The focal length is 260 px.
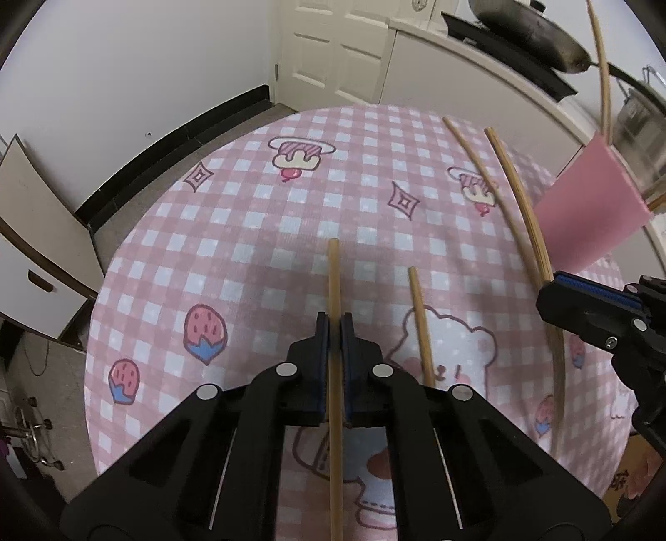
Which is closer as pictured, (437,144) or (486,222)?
(486,222)

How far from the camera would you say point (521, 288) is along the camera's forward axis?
0.153 m

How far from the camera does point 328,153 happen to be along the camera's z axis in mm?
191

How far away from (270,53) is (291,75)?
0.220 m

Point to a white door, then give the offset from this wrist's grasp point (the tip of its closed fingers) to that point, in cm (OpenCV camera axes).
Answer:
(333, 45), offset (-0.8, -99.7, 75.2)

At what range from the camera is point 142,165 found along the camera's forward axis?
3.372ft

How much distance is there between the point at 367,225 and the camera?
0.162 metres

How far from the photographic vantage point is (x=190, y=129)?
1142 millimetres

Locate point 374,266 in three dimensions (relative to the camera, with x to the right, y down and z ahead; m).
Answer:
(0.023, 0.006, 0.150)

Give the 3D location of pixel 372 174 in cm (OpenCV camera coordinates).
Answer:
(2.8, -6.2, 18.5)

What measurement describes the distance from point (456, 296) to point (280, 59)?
154.5 cm

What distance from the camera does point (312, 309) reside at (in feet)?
0.440

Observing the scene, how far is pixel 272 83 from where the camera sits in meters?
1.284

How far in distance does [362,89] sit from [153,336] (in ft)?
3.964

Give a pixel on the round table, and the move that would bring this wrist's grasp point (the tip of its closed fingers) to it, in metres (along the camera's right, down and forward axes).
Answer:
(233, 232), offset (-0.062, -0.050, 0.020)

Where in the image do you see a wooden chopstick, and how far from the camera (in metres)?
(334, 283), 0.136 metres

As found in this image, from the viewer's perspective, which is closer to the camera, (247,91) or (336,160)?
(336,160)

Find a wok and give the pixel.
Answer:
(529,31)

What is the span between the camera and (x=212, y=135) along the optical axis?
1.218 m

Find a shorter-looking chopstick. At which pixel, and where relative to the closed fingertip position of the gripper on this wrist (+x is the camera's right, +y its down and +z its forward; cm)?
[421,320], offset (4.8, 0.0, 0.3)

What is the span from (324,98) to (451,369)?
1.372 m

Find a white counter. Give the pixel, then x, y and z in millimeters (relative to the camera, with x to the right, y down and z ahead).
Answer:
(458, 67), at (206, -318, 307)

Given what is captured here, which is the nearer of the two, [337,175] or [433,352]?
[433,352]
